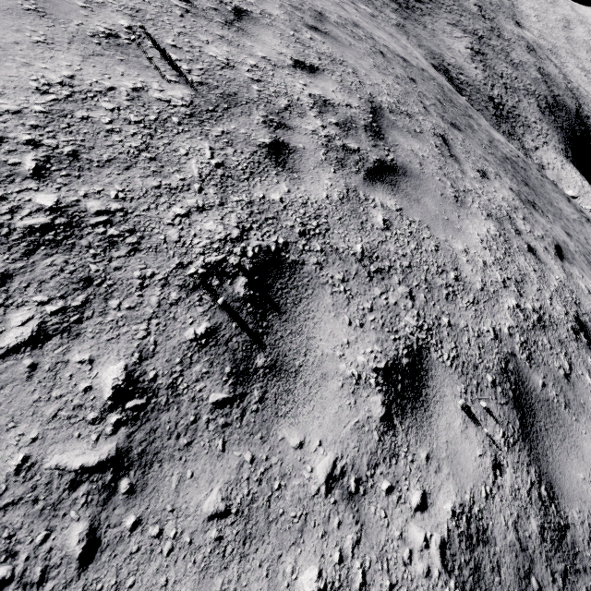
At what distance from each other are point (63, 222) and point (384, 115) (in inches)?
181

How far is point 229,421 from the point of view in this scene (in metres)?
1.23

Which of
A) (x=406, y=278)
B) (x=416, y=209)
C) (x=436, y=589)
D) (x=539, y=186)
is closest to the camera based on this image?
(x=436, y=589)

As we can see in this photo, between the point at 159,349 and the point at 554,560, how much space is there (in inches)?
94.8

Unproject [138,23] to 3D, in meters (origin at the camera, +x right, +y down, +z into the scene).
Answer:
(-1.21, -2.10, 2.28)

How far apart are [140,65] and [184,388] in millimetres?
2397

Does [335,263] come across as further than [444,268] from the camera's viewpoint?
No

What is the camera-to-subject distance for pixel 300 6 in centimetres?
592

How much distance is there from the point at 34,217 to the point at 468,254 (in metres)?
3.53

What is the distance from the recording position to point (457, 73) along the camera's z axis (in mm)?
44938

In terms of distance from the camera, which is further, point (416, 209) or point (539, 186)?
point (539, 186)

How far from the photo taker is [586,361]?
3.15 meters

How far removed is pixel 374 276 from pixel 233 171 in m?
1.24

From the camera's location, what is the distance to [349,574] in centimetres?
116

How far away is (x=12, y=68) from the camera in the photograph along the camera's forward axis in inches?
63.2

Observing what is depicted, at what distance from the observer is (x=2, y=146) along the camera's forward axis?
1.35m

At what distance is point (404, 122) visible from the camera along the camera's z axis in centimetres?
487

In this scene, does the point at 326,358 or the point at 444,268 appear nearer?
the point at 326,358

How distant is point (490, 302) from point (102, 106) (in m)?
3.42

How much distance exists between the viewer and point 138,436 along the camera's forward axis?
41.9 inches

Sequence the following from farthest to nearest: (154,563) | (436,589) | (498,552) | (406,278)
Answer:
(406,278) > (498,552) > (436,589) > (154,563)

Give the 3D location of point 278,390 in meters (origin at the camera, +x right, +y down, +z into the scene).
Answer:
(-0.08, 0.45, 1.40)

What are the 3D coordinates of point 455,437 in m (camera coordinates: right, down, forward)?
(0.96, 0.85, 1.77)
